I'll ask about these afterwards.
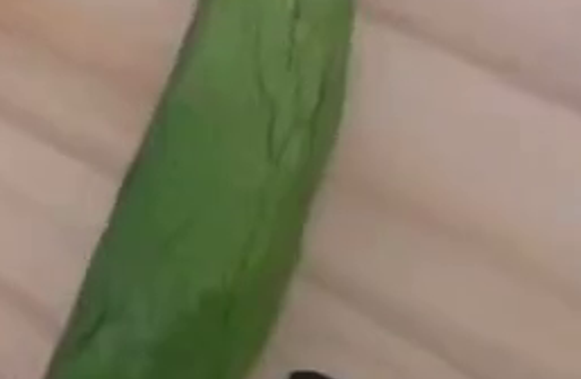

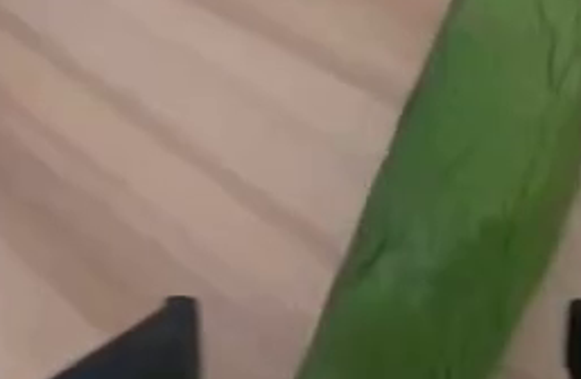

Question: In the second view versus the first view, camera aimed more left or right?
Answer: Left

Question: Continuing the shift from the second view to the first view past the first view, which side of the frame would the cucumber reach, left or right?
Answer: Left

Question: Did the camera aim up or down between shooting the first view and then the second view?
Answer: Down

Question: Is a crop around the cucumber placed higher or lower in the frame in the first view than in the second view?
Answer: Lower

